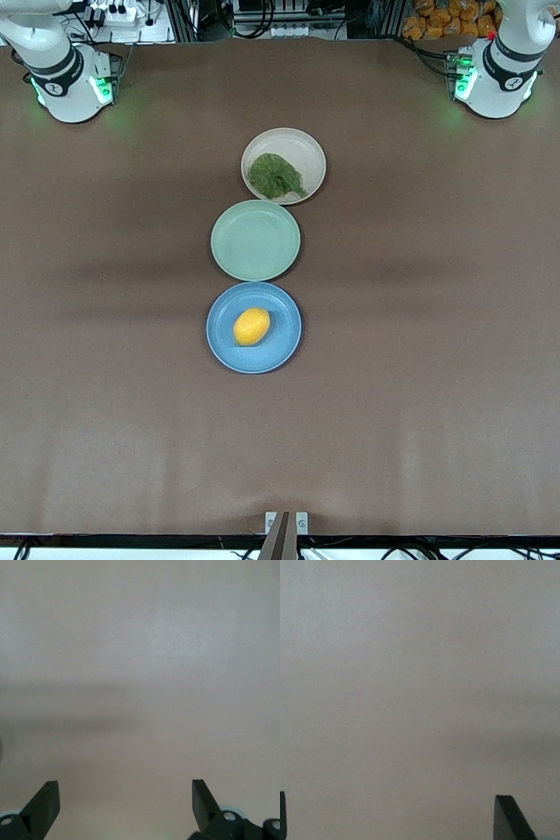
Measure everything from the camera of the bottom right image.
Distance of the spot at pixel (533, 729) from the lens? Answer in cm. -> ~64.9 cm
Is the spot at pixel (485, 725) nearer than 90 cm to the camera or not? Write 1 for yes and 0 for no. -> 1
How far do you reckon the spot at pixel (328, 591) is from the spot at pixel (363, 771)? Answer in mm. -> ~334 mm
